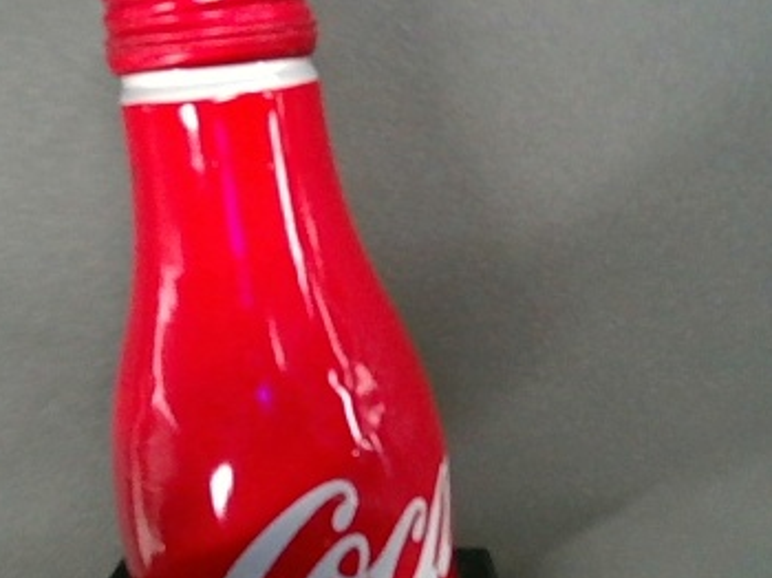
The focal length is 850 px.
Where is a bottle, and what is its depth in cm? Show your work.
Pixel: (281, 444)
Edge pixels: (119, 378), (417, 359)
Size in pixels = √((417 − 119)² + (378 − 359)²) = 299 px
True size ≈ 4.1 cm
Distance = focal length × true size / size in pixels = 850 × 4.1 / 299 = 11.7 cm
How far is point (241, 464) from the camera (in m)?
0.11
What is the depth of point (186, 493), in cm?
10.9
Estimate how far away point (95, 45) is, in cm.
14.1
